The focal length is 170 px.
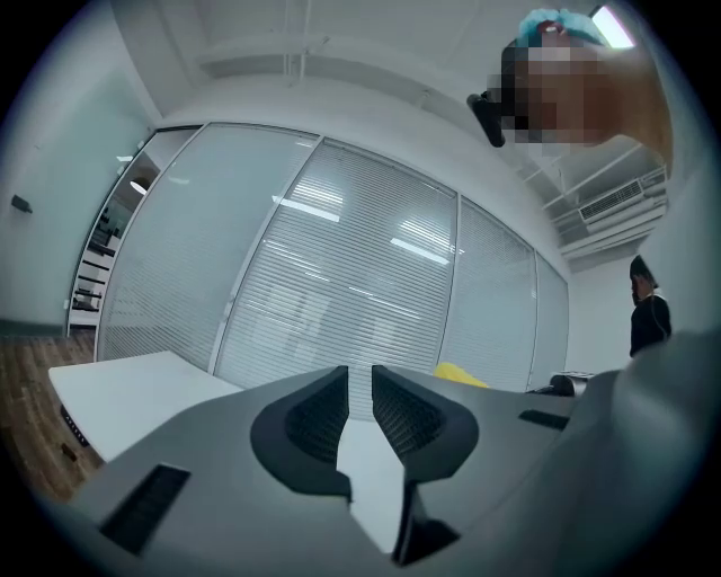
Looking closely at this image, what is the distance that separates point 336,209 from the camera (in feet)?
2.861

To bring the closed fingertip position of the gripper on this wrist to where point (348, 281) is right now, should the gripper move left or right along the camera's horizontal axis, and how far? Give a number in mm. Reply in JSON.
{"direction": "left", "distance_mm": 67}

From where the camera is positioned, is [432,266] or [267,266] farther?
[432,266]

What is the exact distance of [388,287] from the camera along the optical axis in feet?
2.799

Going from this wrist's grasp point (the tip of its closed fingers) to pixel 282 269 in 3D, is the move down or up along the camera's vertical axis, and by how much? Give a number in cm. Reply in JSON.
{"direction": "up", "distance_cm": 13.8}

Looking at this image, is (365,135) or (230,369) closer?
(230,369)

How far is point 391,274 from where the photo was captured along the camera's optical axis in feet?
2.857

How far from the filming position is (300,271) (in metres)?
0.774

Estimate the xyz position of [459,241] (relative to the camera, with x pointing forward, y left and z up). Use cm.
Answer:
(100.3, -64.2, 30.3)

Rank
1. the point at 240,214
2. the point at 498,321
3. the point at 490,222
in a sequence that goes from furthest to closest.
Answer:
the point at 490,222
the point at 498,321
the point at 240,214

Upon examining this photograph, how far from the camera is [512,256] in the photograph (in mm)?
1141

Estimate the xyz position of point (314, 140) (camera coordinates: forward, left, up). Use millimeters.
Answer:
(934, 318, 1021)

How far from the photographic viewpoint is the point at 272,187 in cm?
80.4

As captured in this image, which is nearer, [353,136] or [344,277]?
[344,277]

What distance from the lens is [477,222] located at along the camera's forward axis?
3.594ft

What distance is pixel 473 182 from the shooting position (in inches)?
46.14

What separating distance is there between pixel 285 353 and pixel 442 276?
92.2 cm

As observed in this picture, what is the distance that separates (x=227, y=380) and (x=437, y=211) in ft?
5.040

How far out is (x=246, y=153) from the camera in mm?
801

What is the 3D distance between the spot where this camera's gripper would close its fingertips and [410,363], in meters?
0.813

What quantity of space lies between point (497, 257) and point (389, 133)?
128.8 centimetres

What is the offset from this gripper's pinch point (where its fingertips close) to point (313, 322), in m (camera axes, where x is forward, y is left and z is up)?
(0.638, 0.222, -0.106)

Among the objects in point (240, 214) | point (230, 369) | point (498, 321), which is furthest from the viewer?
point (498, 321)

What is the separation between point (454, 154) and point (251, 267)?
1828mm

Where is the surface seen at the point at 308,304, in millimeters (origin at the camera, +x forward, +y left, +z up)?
(756, 242, -78)

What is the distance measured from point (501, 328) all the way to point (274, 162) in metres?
1.853

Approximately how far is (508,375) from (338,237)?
1510mm
